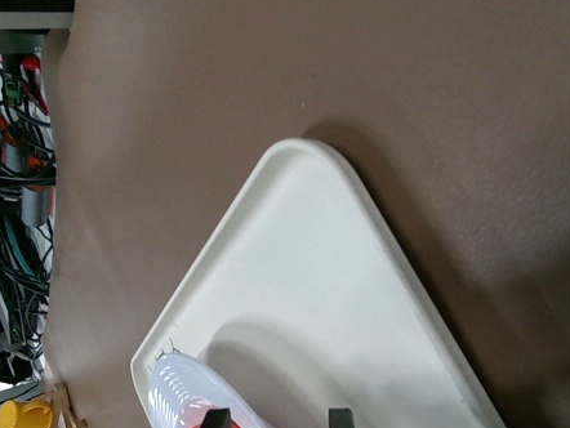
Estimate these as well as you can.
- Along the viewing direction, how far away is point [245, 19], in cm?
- It's roughly 21.9 cm from the lens.
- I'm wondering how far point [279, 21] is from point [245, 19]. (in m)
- 0.024 m
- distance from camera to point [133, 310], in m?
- Approximately 0.455 m.
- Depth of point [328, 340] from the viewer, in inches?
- Roughly 8.7 in from the viewpoint.
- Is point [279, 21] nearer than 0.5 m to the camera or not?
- Yes.
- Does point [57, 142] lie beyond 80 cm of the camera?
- No.
